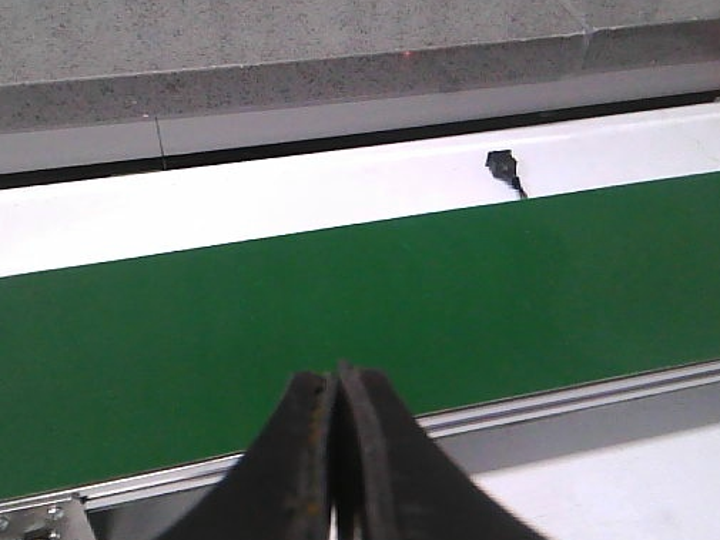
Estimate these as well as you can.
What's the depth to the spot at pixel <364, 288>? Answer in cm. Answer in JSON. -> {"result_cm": 42.1}
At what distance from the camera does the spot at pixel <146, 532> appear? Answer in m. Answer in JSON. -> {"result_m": 0.382}
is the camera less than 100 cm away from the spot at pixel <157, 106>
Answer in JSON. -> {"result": true}
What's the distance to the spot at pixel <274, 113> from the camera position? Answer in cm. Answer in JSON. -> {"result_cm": 60.3}
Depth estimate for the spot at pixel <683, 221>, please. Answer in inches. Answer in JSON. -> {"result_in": 18.5}
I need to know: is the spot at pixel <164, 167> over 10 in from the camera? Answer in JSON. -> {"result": true}
